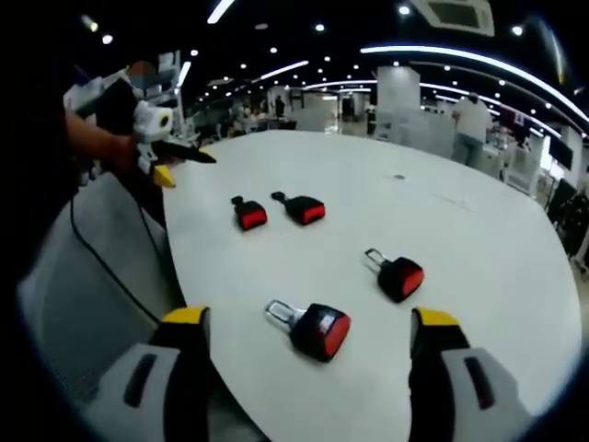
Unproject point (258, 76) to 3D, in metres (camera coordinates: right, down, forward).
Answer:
(-1.306, -4.641, 4.653)

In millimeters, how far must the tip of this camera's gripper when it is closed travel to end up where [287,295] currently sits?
104

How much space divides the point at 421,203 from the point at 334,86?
20.383ft

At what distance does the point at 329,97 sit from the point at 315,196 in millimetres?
5989

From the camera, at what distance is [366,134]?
14.931 ft

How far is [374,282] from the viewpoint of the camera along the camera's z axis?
232 mm

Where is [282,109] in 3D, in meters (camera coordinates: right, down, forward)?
(-0.553, -3.591, 5.203)

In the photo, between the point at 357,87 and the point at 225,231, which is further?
the point at 357,87

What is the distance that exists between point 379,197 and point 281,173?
313 mm

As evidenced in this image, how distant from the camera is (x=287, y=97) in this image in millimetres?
5074

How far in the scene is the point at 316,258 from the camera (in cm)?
27.7

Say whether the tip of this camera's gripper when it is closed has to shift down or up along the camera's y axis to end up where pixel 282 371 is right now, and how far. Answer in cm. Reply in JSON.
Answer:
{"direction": "down", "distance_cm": 7.6}

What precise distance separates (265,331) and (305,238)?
0.546 feet

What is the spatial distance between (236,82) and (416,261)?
6.51 metres

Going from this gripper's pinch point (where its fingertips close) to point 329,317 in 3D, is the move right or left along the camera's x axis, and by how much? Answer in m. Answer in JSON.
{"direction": "right", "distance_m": 0.024}

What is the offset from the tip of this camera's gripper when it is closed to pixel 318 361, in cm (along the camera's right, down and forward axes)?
(1.4, 6.8, 2.8)

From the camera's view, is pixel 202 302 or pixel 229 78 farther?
pixel 229 78

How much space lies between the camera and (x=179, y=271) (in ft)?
0.85

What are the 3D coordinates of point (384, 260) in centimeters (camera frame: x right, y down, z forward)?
(12.3, 5.0, 26.3)

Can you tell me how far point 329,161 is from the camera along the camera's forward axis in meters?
0.69

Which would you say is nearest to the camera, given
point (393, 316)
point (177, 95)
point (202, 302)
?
point (393, 316)

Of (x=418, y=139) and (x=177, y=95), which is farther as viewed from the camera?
(x=177, y=95)

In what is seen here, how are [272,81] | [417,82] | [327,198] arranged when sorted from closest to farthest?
[327,198]
[417,82]
[272,81]

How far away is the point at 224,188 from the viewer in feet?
1.74

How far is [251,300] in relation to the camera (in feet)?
0.72

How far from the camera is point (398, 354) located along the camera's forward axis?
0.15 metres

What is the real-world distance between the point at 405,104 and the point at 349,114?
176.8 centimetres
